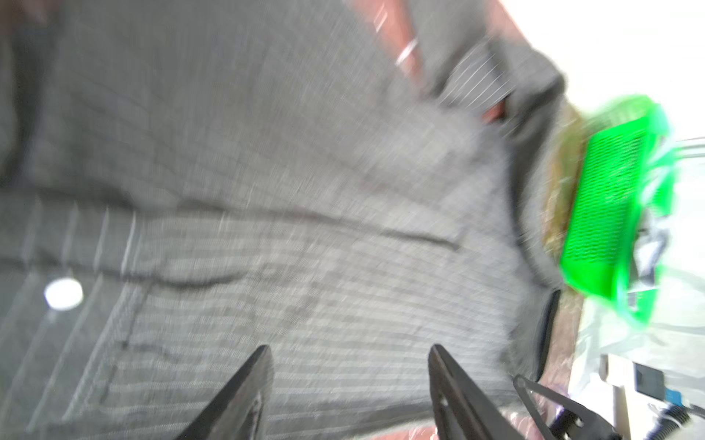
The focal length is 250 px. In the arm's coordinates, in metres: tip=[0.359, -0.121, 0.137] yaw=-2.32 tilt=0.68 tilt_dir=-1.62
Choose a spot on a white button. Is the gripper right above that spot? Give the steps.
White button: pixel (62, 290)
Going straight down, the gripper lands at: (270, 283)
Offset right in the picture ~ -0.105 m
Offset up in the picture ~ 0.017 m (measured in the arm's xy plane; from this camera angle, the point appears below the landing spot)
Picture right, in the arm's axes = (cos(yaw), sin(yaw)) = (cos(-2.32), sin(-2.32)) = (-0.681, -0.732)
Picture up, in the arm's axes = (-sin(yaw), cos(yaw)) = (0.732, -0.681)
Move = offset right * picture right + offset up * picture up = -0.105 * (-0.681, -0.732) + 0.017 * (0.732, -0.681) = (0.084, 0.065) m
Target = tip + move = (0.359, -0.121) + (0.084, 0.065) = (0.443, -0.056) m
Distance to move = sqrt(0.084**2 + 0.065**2) = 0.106 m
Lined up (within 0.02 m)? 0.106 >= 0.02, so no
